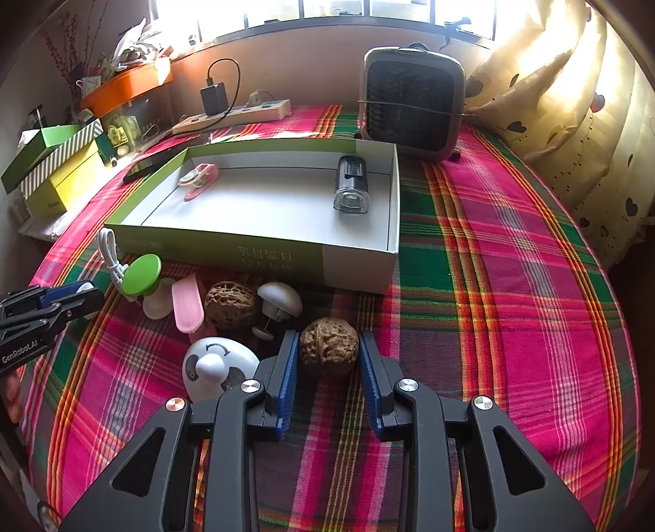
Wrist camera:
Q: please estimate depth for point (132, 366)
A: 11.9cm.
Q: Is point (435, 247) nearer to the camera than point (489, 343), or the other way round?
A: Point (489, 343).
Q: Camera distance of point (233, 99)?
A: 49.0cm.
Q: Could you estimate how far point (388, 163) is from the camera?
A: 22.1cm.
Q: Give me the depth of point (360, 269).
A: 13.3cm.
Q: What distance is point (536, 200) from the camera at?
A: 21.8cm.
